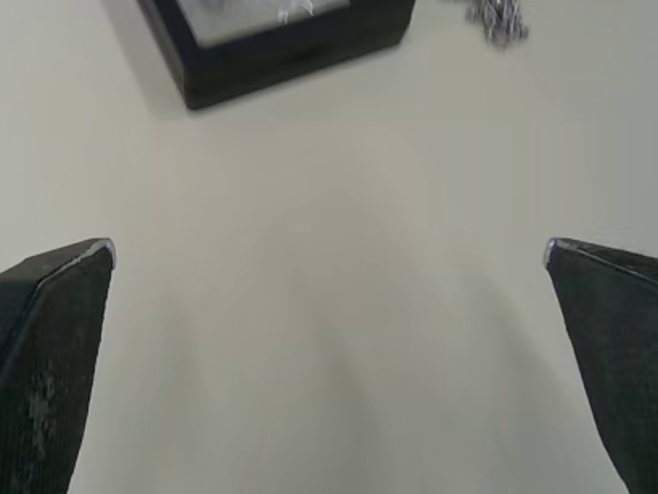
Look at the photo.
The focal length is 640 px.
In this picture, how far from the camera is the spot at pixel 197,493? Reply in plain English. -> It's 5.0 inches away.
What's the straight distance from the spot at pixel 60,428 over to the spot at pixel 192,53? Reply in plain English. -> I'd say 4.5 inches.
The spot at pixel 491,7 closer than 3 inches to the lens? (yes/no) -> No.
